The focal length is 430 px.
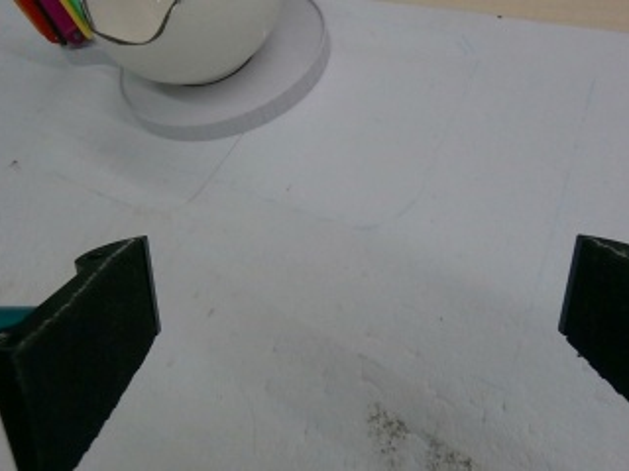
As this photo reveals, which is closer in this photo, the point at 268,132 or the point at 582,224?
the point at 582,224

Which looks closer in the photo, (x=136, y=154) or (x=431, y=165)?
(x=431, y=165)

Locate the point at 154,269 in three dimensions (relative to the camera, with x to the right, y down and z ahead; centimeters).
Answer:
(-9.5, 2.0, 25.3)

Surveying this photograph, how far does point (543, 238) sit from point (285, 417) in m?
0.156

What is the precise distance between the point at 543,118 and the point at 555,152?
26 mm

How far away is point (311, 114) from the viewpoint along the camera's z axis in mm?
293

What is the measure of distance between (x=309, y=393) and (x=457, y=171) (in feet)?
0.486

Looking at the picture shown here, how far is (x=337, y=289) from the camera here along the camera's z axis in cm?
22.6

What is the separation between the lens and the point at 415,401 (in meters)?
0.192

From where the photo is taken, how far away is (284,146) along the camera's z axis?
0.283 metres

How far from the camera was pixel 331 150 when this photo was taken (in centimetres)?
27.4

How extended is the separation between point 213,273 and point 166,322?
37 mm

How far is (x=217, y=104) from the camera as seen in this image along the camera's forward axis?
29.6cm

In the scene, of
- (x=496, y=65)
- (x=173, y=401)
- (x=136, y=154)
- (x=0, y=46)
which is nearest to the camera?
(x=173, y=401)

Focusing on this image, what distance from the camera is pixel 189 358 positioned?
0.222m

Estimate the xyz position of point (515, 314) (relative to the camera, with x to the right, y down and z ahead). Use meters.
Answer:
(0.096, 0.038, 0.203)

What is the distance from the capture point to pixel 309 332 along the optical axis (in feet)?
0.711

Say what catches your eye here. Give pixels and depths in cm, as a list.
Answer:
- bowl (189, 38): 24.7 cm
